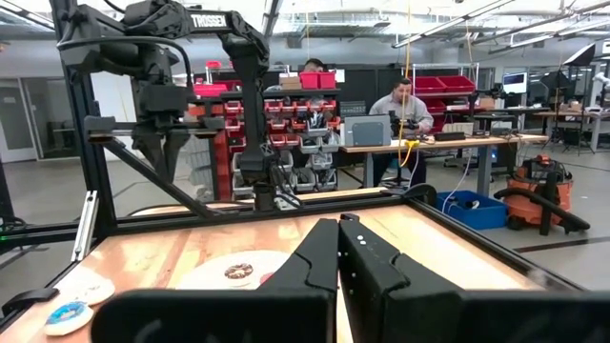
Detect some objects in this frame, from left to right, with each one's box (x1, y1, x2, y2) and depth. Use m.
1. wooden workbench: [0, 206, 540, 343]; 0.553 m
2. blue frosted donut: [46, 301, 87, 325]; 0.389 m
3. white plate: [176, 251, 290, 290]; 0.465 m
4. chocolate donut: [224, 263, 254, 279]; 0.478 m
5. red storage bin: [285, 133, 300, 146]; 2.233 m
6. gray storage bin: [295, 168, 315, 192]; 2.268 m
7. red storage bin: [299, 72, 320, 90]; 2.188 m
8. gray storage bin: [299, 137, 320, 154]; 2.199 m
9. gray storage bin: [315, 169, 337, 192]; 2.290 m
10. red storage bin: [318, 71, 336, 90]; 2.215 m
11. wooden workbench: [341, 134, 548, 196]; 2.702 m
12. red storage bin: [410, 76, 446, 95]; 3.428 m
13. red storage bin: [424, 99, 447, 114]; 3.430 m
14. blue plastic bin: [437, 191, 507, 231]; 2.430 m
15. red storage bin: [438, 75, 476, 93]; 3.424 m
16. orange shop vacuum: [494, 155, 590, 235]; 2.319 m
17. computer monitor: [502, 72, 527, 93]; 3.785 m

